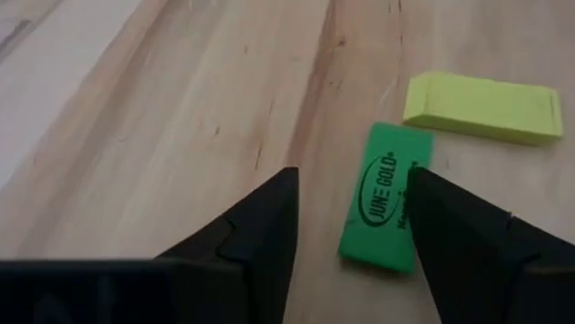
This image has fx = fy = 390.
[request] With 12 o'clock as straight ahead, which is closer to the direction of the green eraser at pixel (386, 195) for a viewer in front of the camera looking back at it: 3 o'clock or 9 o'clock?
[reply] 9 o'clock
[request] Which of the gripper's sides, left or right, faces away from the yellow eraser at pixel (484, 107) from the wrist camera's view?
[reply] left
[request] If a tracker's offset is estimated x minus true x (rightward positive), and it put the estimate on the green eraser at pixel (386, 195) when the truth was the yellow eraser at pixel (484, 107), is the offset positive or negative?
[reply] negative
